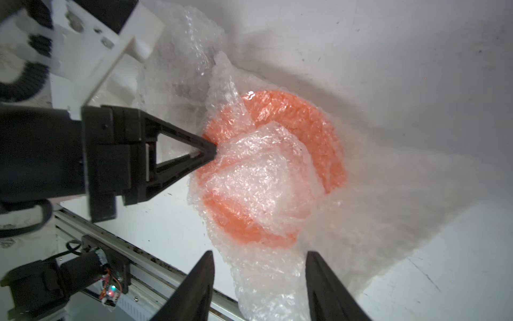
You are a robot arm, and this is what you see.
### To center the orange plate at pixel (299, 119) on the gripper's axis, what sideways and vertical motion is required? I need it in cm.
4 right, 4 up

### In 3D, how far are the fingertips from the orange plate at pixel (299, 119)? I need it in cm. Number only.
12

